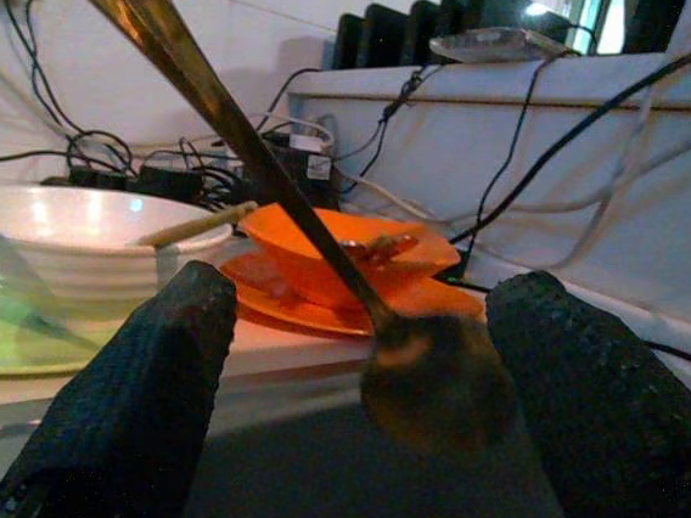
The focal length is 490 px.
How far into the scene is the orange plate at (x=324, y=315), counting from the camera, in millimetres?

About 371 mm.

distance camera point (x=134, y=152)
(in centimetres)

About 77 cm.

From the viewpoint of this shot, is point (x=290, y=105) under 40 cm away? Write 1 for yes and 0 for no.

0

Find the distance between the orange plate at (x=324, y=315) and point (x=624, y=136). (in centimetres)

About 28 cm.

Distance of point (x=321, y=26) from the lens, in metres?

About 0.87 m.

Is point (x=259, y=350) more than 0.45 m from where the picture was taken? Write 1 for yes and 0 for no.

0

